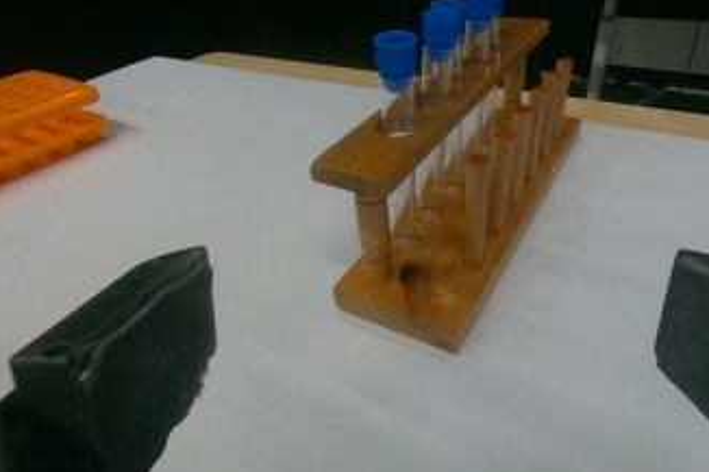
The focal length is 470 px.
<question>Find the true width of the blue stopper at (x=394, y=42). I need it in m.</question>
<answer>0.015 m or so.</answer>
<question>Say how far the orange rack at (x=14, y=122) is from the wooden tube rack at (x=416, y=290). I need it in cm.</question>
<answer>36.2 cm or so.</answer>
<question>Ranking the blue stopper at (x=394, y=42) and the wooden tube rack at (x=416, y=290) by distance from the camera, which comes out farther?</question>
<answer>The wooden tube rack is more distant.</answer>
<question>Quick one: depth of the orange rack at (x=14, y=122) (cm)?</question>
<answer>Somewhere near 37.2 cm.</answer>
